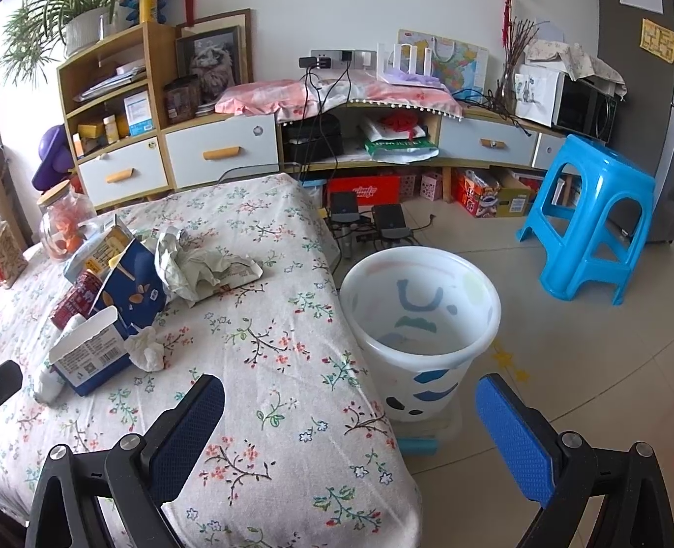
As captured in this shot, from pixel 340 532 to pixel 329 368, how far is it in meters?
0.135

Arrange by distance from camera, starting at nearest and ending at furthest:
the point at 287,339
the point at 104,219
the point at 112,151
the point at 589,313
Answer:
the point at 287,339 < the point at 104,219 < the point at 589,313 < the point at 112,151

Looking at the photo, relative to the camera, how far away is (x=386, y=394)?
0.340 m

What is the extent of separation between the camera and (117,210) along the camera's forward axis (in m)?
0.522

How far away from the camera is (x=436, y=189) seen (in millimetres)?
1160

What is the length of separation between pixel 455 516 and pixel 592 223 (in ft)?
2.605

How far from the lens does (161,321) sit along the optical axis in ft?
0.959

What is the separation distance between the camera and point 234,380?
238 millimetres

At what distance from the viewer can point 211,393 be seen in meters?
0.095

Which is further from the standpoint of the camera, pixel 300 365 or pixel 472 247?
pixel 472 247

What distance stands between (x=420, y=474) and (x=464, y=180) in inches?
41.58

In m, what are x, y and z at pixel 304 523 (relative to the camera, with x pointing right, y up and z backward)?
(-0.024, -0.162, -0.148)

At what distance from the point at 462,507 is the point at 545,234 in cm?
81.6

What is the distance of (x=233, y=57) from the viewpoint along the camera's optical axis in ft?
2.884

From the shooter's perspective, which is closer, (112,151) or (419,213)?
(112,151)

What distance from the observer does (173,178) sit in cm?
88.1

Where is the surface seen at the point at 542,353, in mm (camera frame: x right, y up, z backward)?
(502, -190, -601)

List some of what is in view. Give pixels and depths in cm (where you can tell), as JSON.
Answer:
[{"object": "blue stool", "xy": [590, 215], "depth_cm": 60.5}, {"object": "carton", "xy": [88, 352]}, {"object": "white bin", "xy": [421, 323], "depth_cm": 46.8}]
